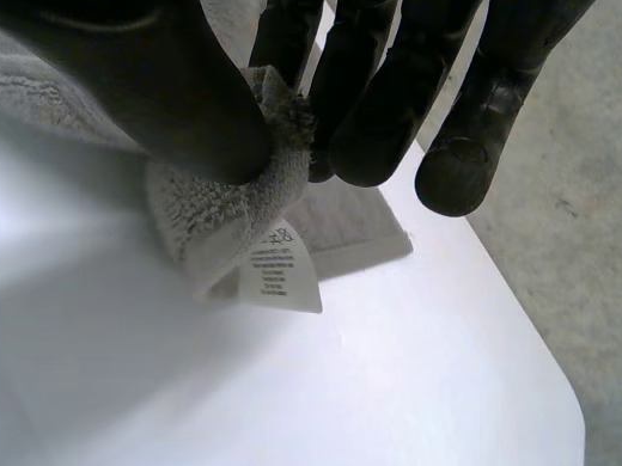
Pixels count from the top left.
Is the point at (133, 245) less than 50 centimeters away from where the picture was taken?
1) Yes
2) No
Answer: 1) Yes
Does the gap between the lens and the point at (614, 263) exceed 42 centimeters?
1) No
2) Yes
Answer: 2) Yes
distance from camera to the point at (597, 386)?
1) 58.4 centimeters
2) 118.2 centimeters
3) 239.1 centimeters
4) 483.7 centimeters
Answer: 1) 58.4 centimeters
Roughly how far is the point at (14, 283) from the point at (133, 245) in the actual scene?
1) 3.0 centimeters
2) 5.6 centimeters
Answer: 2) 5.6 centimeters
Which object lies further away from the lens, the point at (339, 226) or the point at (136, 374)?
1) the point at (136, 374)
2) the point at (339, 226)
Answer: 2) the point at (339, 226)
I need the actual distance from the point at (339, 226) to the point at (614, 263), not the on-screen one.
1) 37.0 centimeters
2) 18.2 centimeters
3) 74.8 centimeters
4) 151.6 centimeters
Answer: 1) 37.0 centimeters
